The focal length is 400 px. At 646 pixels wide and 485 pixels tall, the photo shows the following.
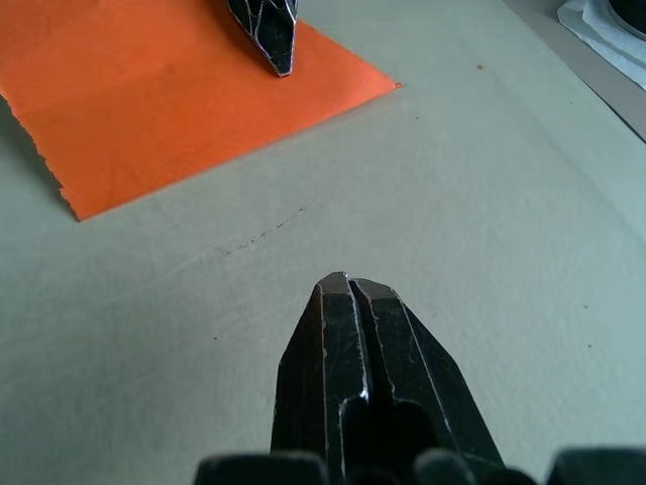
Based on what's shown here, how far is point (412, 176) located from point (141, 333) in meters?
0.124

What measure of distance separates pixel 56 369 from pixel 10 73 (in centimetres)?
11.5

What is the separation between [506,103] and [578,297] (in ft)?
0.358

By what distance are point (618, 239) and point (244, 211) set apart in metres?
0.176

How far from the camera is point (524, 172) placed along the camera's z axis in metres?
0.194

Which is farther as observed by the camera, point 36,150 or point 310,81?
point 310,81

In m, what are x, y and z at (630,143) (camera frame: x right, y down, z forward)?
(0.174, -0.055, 0.221)

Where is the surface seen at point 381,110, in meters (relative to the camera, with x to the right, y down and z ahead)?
(0.027, -0.062, 0.188)

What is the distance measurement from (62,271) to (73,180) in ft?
0.115

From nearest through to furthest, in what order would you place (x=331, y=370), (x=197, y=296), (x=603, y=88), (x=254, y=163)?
1. (x=331, y=370)
2. (x=197, y=296)
3. (x=254, y=163)
4. (x=603, y=88)

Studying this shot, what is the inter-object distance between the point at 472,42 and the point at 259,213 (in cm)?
17.3

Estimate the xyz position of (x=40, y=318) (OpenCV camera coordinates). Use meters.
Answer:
(-0.085, 0.024, 0.118)

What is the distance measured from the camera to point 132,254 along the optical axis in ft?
0.433

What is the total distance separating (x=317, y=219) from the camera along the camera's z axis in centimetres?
15.5

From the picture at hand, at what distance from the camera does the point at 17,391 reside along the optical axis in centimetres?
10.9

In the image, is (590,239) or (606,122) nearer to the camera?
(590,239)

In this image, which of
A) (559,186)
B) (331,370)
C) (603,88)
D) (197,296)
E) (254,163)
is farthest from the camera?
(603,88)

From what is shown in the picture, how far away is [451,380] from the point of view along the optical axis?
0.063 m

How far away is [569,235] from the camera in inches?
7.16

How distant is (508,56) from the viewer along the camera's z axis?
233mm

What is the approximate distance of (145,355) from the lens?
0.120 metres

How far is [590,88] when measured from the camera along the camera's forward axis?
23.9cm

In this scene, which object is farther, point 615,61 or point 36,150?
point 615,61
